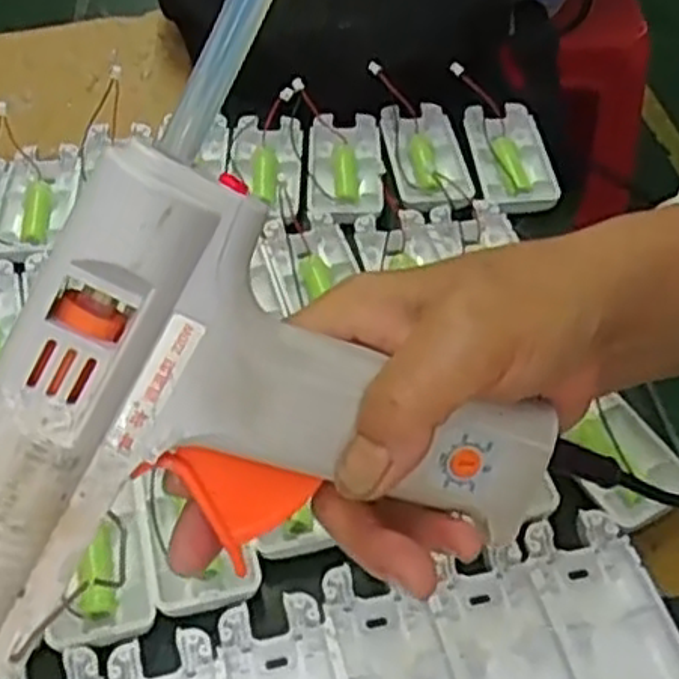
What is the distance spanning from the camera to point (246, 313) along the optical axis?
25.4cm

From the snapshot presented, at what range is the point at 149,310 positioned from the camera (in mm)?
244

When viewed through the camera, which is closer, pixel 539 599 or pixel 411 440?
pixel 411 440

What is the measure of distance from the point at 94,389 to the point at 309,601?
0.17 meters

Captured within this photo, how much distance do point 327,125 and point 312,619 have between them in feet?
1.01

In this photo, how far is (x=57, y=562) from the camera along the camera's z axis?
0.869 feet

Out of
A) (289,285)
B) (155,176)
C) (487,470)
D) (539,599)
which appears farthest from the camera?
(289,285)

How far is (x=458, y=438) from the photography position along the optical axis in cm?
28.1

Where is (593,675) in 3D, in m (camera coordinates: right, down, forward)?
(0.101, 0.133, 0.389)

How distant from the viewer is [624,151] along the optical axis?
1216 millimetres

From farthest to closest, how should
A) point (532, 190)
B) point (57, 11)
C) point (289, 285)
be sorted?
1. point (57, 11)
2. point (532, 190)
3. point (289, 285)

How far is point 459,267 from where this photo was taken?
0.28m

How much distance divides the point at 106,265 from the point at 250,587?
0.20 metres

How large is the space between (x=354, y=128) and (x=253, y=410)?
1.127ft

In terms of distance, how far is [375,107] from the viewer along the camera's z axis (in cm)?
57.0

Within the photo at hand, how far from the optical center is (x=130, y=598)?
1.277ft

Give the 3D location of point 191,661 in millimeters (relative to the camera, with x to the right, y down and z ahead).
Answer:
(-60, 127, 376)

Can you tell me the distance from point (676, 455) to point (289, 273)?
0.21 meters

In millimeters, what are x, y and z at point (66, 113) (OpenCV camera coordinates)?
(-181, -150, 577)

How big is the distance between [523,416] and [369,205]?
26.5 cm

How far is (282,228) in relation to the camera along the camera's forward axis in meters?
0.51

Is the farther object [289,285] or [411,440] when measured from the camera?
[289,285]

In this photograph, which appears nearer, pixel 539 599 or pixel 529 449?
pixel 529 449
